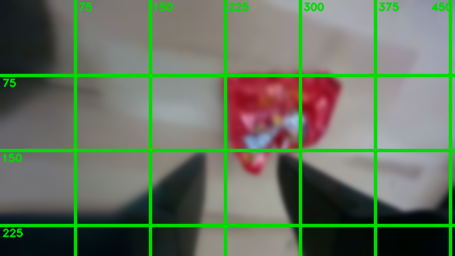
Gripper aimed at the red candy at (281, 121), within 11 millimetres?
no
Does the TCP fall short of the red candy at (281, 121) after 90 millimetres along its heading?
no
